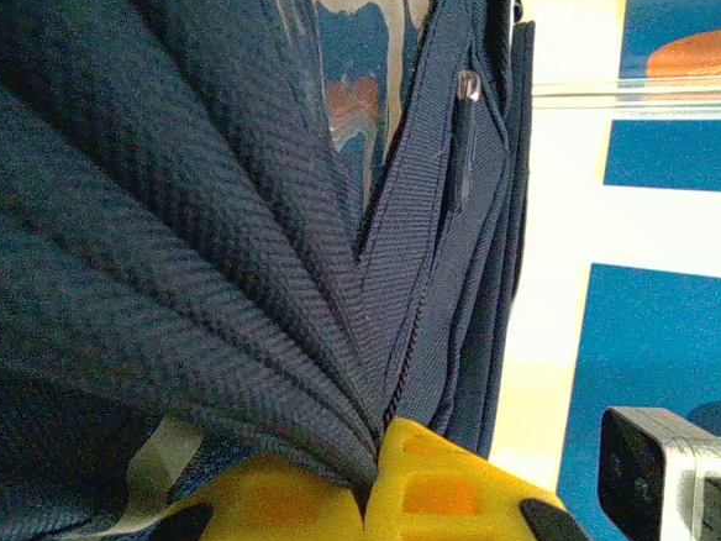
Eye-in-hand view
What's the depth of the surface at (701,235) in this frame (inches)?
24.4 inches

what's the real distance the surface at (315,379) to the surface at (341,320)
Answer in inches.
0.4 inches

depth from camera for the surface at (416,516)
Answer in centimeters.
6.1 centimeters

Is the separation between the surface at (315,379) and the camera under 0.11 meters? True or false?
true

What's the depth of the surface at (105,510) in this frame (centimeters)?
6.9 centimeters

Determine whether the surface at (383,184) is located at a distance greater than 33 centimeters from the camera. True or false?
false

